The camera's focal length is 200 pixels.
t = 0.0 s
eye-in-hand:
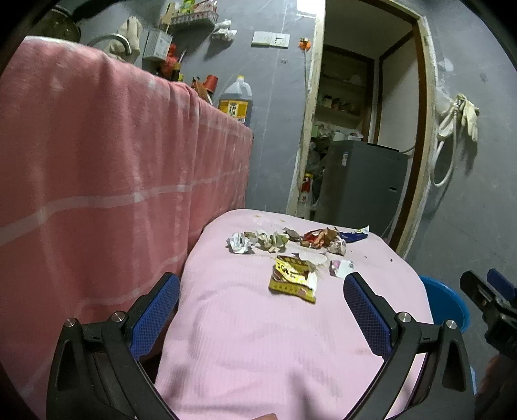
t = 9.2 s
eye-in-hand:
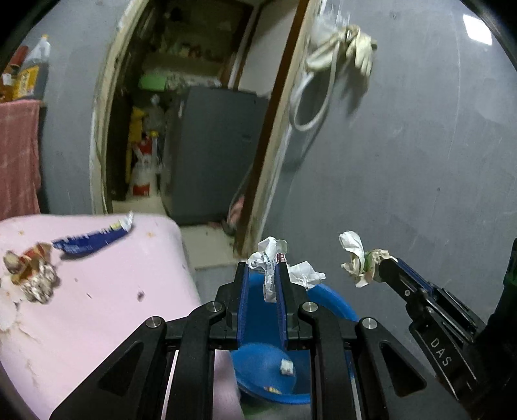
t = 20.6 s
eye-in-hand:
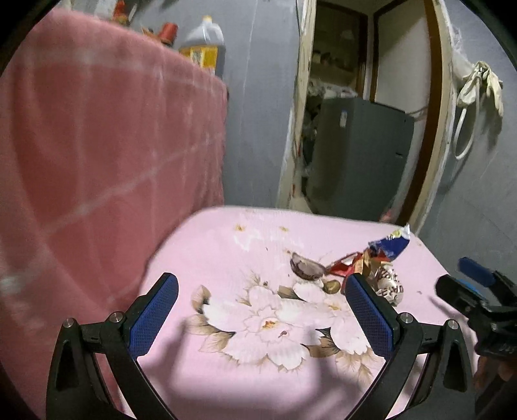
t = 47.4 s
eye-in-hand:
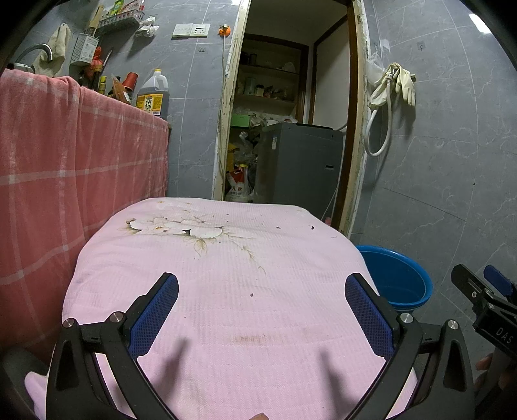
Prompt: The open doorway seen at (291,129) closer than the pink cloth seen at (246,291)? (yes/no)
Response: no

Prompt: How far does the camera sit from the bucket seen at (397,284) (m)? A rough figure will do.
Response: 0.45

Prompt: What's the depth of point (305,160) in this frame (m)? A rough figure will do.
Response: 1.24

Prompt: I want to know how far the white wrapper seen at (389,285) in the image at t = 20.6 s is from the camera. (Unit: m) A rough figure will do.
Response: 0.17

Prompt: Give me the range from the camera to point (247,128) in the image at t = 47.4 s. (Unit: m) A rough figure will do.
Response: 1.76

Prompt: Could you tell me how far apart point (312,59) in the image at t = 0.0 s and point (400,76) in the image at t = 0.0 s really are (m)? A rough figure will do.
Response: 1.22

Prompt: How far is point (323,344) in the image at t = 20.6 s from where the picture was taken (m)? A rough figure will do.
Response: 0.13

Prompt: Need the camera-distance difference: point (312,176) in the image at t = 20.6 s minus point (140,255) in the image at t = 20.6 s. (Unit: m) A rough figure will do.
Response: 1.27

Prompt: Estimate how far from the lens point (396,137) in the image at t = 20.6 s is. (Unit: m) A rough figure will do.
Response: 0.90

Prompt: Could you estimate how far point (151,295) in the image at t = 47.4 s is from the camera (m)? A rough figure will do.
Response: 0.08

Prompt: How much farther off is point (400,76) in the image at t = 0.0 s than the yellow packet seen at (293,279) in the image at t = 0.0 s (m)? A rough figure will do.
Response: 0.82

